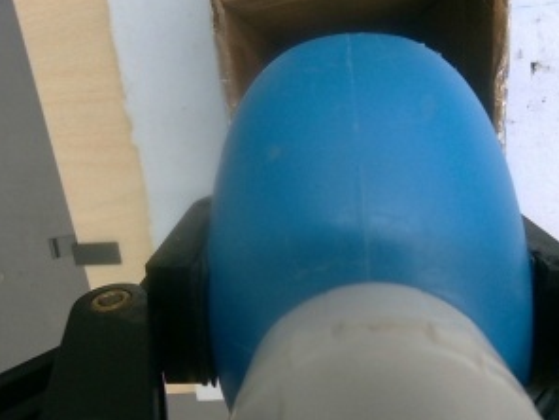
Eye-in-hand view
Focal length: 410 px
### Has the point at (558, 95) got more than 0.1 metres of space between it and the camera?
Yes

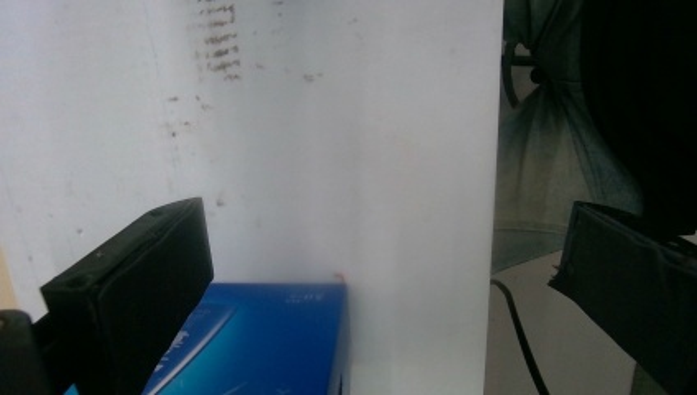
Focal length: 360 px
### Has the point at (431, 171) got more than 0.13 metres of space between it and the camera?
Yes

